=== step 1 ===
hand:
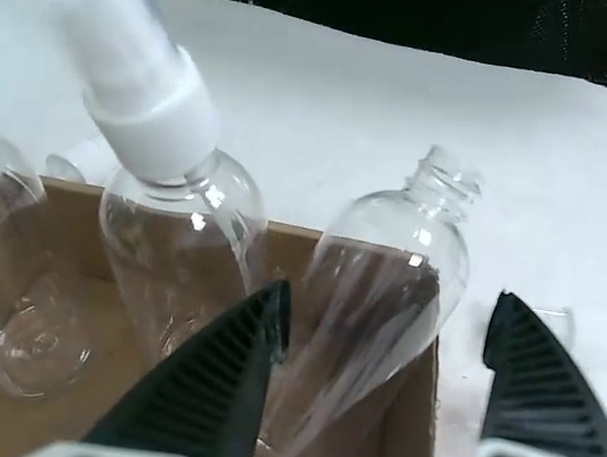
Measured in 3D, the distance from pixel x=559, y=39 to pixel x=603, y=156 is 21cm.
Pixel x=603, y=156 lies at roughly 31cm from the camera.
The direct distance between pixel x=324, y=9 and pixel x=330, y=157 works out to 28cm.
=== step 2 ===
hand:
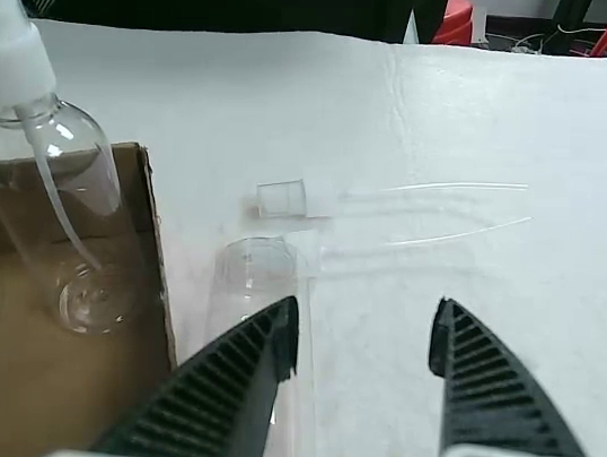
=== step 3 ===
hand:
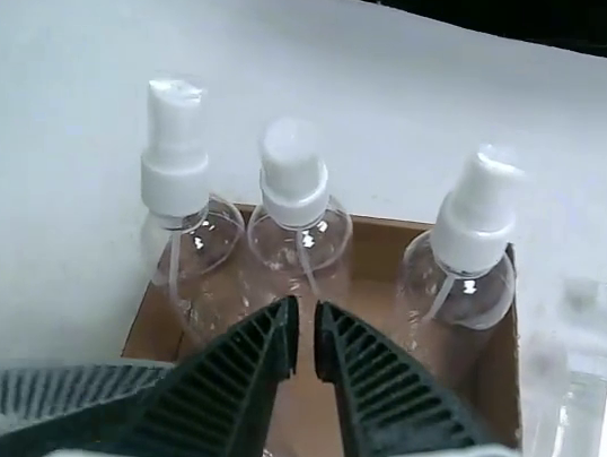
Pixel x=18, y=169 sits 36cm from the camera.
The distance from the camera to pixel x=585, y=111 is 38cm.
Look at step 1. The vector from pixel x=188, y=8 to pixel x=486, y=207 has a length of 29cm.
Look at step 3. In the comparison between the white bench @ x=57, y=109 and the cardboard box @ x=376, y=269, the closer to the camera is the cardboard box.
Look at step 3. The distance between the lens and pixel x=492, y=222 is 14cm.
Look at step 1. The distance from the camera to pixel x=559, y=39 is 47cm.
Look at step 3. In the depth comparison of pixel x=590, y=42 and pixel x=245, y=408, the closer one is pixel x=245, y=408.
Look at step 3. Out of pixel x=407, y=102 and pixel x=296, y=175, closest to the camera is pixel x=296, y=175.
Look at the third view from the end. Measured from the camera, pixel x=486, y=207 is 27cm away.
